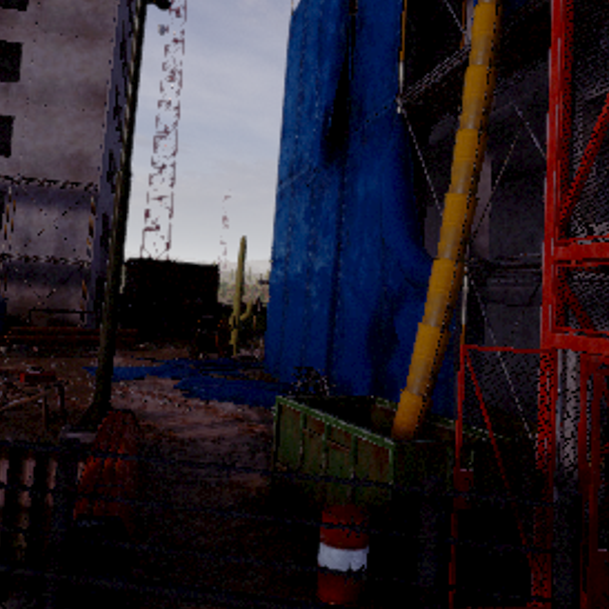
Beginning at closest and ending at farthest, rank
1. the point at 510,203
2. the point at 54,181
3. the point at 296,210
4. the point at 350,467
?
1. the point at 350,467
2. the point at 510,203
3. the point at 296,210
4. the point at 54,181

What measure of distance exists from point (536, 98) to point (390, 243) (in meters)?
4.17

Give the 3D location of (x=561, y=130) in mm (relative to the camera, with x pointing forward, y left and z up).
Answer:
(7482, -2752, 1884)

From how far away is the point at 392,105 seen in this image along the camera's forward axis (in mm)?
16448

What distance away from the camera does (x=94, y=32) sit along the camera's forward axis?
37263 mm

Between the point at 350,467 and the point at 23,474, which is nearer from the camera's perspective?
the point at 350,467

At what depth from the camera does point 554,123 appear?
24.8ft

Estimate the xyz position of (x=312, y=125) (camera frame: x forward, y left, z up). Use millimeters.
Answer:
(25166, -288, 6523)

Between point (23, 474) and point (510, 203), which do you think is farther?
point (510, 203)

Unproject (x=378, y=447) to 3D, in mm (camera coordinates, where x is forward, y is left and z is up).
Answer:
(8844, -896, -1683)

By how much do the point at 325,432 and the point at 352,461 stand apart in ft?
2.72

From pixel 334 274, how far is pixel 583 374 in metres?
13.6

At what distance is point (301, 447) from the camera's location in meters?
10.8

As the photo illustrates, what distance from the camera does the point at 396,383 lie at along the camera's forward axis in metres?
14.8

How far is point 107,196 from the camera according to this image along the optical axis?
4446cm

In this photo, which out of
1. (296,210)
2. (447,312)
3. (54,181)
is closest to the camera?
(447,312)

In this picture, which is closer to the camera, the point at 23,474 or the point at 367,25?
the point at 23,474

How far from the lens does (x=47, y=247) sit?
37.1 meters

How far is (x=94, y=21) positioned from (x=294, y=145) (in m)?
16.9

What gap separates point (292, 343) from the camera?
26.0 m

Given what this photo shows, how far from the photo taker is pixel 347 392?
736 inches

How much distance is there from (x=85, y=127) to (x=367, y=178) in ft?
79.9

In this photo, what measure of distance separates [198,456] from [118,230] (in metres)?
5.15
